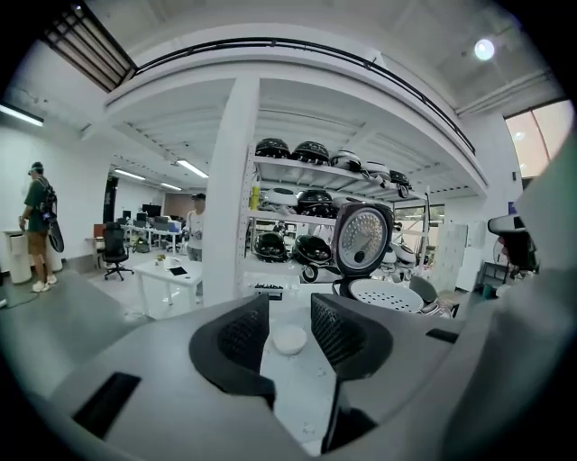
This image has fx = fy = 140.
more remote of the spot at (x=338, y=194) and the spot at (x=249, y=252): spot at (x=338, y=194)
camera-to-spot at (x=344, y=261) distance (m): 0.46
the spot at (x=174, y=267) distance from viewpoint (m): 1.26
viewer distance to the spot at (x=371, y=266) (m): 0.50
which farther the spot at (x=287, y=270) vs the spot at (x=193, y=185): spot at (x=193, y=185)
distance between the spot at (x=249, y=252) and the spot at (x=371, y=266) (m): 1.19
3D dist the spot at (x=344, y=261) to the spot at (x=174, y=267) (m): 1.73
